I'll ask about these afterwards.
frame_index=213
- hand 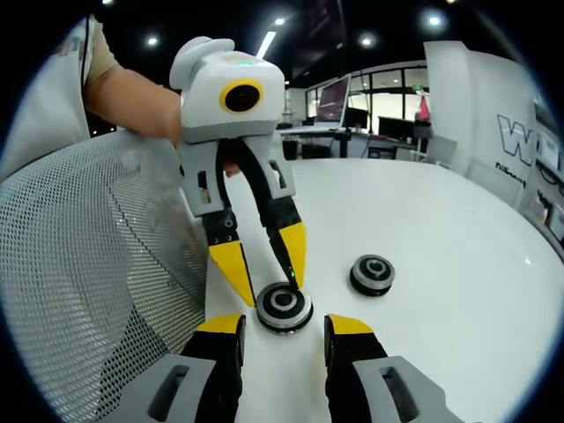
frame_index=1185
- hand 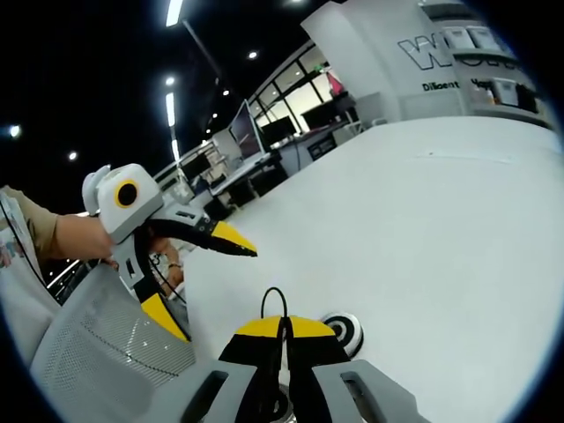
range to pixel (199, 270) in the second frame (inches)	15
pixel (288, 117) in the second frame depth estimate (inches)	94
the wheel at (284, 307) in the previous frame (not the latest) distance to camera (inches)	5
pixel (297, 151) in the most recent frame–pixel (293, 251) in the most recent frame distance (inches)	73
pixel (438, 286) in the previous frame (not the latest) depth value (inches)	6
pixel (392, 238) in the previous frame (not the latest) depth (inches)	9
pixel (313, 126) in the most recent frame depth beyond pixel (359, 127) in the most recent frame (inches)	39
